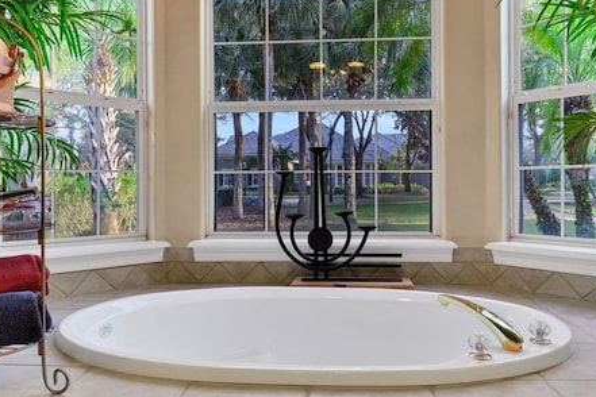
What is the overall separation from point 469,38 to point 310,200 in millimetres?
1240

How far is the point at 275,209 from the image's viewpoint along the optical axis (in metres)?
2.81

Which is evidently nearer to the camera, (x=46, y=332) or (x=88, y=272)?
(x=46, y=332)

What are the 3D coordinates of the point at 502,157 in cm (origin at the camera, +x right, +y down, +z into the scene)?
(109, -22, 255)

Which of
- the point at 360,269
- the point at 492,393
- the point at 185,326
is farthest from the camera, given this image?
the point at 360,269

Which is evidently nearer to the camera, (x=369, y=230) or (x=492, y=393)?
(x=492, y=393)

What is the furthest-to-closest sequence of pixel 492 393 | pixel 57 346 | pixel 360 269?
pixel 360 269, pixel 57 346, pixel 492 393

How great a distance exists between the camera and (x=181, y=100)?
2.77 m

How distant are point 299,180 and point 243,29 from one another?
0.95m

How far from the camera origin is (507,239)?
8.45 feet

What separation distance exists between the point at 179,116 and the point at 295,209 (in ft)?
2.78

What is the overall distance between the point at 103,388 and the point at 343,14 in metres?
2.27

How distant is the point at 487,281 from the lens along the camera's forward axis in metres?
2.54

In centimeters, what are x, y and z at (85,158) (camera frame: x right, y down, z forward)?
(-113, -21, 260)

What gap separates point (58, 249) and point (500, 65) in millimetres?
2452

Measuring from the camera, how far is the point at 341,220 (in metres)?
2.78

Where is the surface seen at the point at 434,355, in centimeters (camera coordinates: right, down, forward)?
(56, 65, 200)

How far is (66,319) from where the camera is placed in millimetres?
1768

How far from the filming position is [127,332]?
1.99 metres

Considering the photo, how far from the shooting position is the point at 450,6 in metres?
2.59

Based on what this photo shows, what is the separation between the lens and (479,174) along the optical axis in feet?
8.49

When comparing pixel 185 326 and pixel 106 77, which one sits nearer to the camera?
pixel 185 326

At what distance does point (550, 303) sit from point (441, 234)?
25.7 inches
